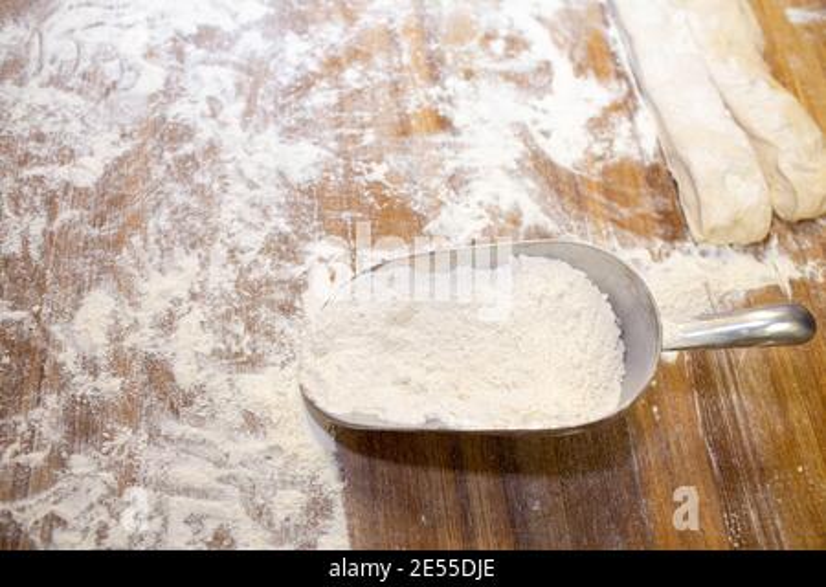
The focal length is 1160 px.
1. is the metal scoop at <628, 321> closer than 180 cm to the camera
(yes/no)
yes
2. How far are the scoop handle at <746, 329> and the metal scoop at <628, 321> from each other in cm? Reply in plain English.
Approximately 7.4 cm.
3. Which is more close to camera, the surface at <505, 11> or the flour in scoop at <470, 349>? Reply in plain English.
The closer one is the flour in scoop at <470, 349>.
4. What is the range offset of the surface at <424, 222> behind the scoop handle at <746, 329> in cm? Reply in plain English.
The gap is 11.0 cm.
